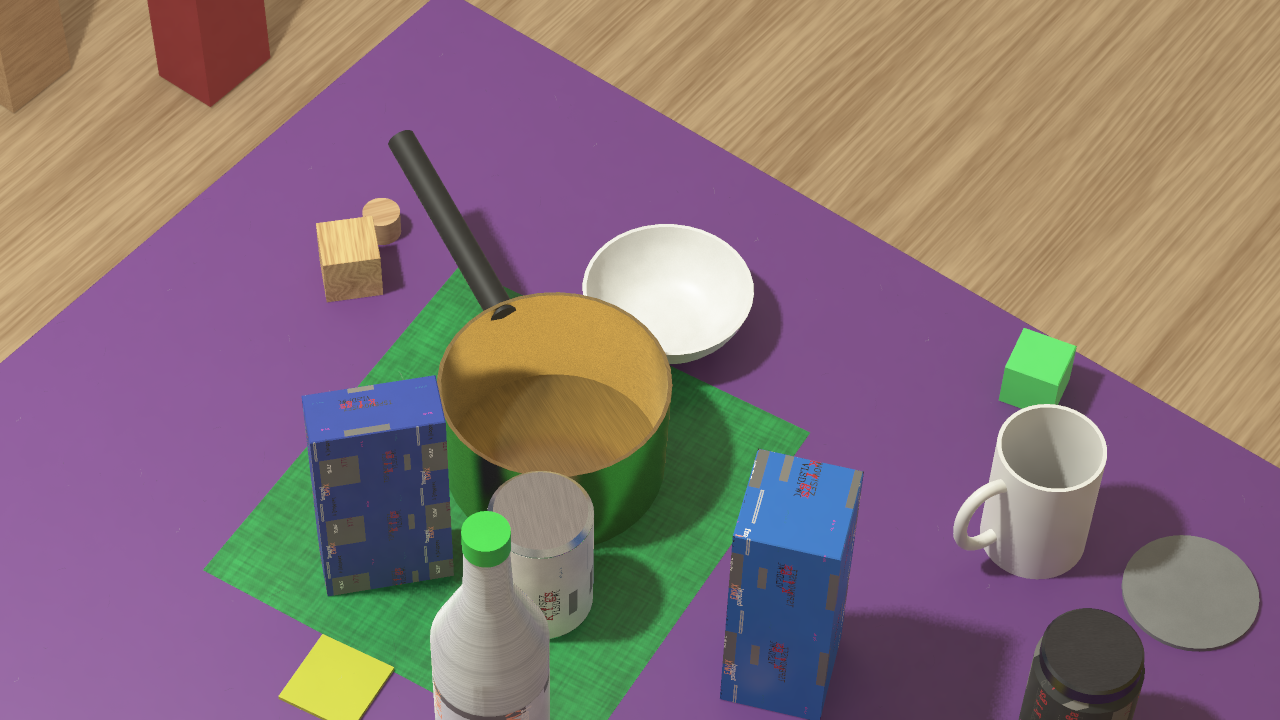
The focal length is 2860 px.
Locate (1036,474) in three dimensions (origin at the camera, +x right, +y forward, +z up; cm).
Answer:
(29.2, 211.1, -8.4)

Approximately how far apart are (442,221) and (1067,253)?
1402 millimetres

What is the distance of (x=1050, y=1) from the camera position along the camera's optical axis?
3.65 m

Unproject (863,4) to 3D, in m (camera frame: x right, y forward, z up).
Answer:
(0.284, 3.641, 0.452)

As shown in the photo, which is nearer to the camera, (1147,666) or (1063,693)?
(1063,693)

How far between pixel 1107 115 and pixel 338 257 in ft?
5.14

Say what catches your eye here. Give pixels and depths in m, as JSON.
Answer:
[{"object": "jar", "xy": [1085, 669], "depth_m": 1.906}, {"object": "box", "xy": [380, 484], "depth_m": 1.971}]

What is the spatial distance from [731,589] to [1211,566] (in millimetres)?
401

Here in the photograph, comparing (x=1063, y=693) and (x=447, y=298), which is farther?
(x=447, y=298)

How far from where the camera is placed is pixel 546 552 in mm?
1959

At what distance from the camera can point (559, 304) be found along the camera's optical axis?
83.76 inches

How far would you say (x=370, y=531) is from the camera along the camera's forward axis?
6.598ft

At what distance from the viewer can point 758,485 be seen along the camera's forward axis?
188.5 centimetres

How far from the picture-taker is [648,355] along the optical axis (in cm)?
211.4

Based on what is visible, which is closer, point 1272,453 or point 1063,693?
point 1063,693

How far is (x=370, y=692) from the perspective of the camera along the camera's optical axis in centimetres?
200.9

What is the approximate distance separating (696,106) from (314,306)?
53.48 inches

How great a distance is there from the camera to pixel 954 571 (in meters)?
2.09
